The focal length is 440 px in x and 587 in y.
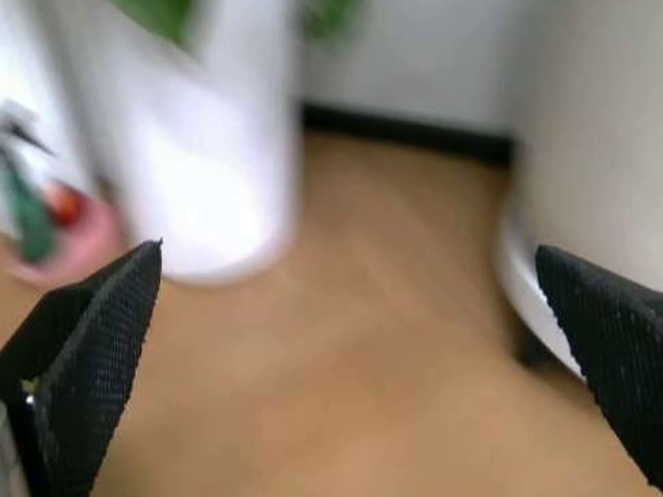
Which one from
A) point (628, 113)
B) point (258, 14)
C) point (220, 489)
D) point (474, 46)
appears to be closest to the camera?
point (628, 113)

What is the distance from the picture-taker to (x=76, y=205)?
2.846 ft

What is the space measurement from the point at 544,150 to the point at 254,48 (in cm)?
41.8

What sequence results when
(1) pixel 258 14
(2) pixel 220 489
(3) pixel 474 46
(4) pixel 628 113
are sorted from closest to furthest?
(4) pixel 628 113
(2) pixel 220 489
(1) pixel 258 14
(3) pixel 474 46

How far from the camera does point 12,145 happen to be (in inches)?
29.14

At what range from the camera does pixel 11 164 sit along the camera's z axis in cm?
74.0

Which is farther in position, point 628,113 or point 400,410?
point 400,410

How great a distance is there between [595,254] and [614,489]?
0.719 feet

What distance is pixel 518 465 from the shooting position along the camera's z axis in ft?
1.86

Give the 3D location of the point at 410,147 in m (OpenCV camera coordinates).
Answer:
(0.191, -0.185, 1.081)

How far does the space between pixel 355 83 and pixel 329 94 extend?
73 millimetres

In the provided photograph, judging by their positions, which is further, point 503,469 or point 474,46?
point 474,46

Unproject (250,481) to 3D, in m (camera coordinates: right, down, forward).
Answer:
(-0.105, 0.225, 0.555)

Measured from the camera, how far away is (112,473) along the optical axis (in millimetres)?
559

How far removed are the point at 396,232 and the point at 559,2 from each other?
1.388ft

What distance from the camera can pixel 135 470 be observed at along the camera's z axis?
56.4cm

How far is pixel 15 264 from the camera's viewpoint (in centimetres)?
80.1

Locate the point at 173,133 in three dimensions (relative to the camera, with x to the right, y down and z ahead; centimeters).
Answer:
(-24.5, -13.3, 65.5)

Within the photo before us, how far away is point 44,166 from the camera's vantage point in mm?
827

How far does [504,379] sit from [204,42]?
56.3cm

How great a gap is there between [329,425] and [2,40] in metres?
0.78

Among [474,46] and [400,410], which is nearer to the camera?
[400,410]

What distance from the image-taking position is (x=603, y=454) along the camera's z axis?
0.57 m
